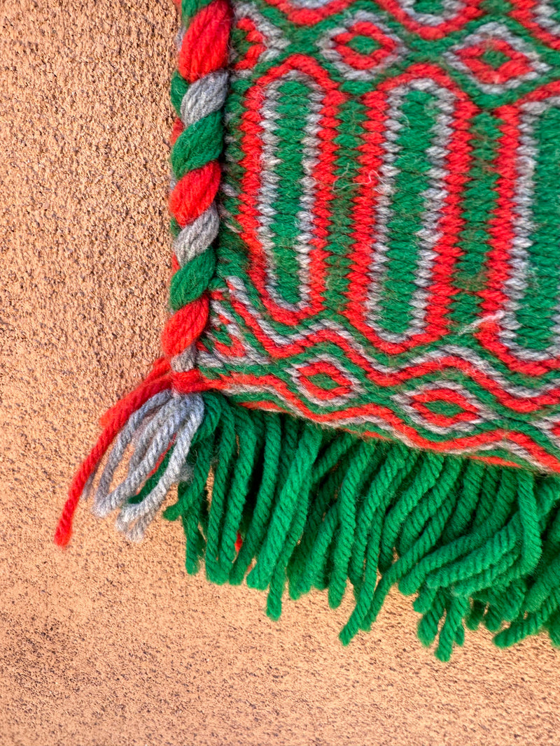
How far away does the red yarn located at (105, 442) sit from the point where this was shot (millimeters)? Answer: about 201 mm
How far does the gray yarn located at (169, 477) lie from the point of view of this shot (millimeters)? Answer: about 193 mm
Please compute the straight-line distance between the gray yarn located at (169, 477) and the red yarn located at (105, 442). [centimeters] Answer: about 2.1 cm
